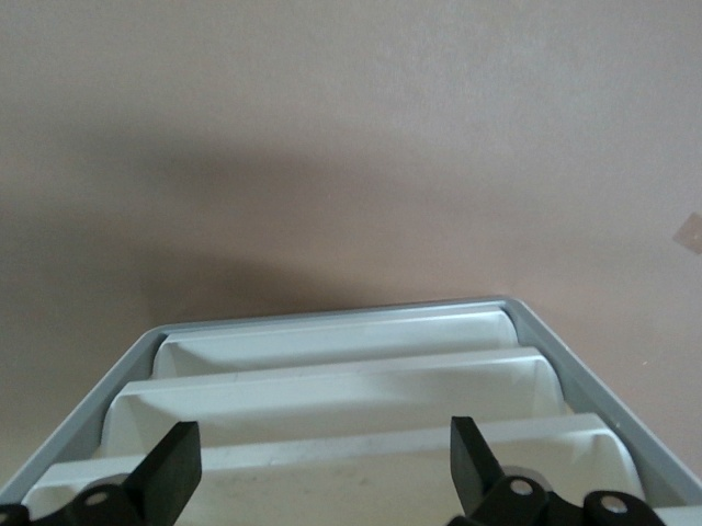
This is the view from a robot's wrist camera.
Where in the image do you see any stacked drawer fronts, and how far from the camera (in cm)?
330,396, 25.0 centimetres
